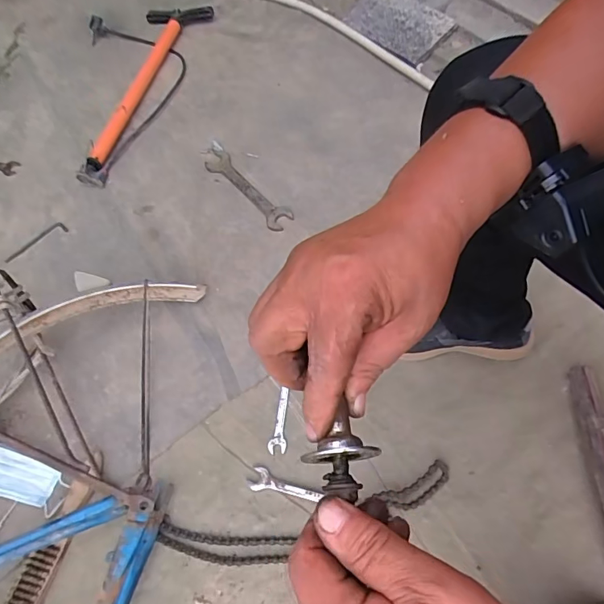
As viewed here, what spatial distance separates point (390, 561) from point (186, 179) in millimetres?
966

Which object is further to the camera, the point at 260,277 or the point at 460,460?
the point at 260,277

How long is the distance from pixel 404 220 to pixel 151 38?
1447 mm

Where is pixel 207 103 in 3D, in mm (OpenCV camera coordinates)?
(-243, -513, 1146)

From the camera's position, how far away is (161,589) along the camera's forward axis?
62.5 cm

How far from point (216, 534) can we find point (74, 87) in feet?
4.062

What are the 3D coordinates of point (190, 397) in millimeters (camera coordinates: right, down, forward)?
(-192, 163, 760)

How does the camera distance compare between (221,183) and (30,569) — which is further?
(221,183)

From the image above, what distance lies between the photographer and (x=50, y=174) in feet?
3.518

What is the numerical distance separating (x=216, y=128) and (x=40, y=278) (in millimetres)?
542

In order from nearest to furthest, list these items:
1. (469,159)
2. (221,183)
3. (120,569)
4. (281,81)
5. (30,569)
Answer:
(469,159) → (120,569) → (30,569) → (221,183) → (281,81)

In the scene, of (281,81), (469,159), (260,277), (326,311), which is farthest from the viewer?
(281,81)

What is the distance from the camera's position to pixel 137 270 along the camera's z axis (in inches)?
35.80

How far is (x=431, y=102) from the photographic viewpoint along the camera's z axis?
38.4 centimetres

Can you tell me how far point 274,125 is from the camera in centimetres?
112.2

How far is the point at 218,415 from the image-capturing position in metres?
0.738

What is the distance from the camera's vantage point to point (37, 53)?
4.209 ft

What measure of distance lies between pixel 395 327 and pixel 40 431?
718mm

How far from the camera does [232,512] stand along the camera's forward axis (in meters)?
0.666

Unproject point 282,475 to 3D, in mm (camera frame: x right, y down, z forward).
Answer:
(-31, 271, 691)

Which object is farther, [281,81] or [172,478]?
[281,81]

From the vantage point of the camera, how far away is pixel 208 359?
2.597 ft

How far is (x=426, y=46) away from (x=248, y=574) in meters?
1.148
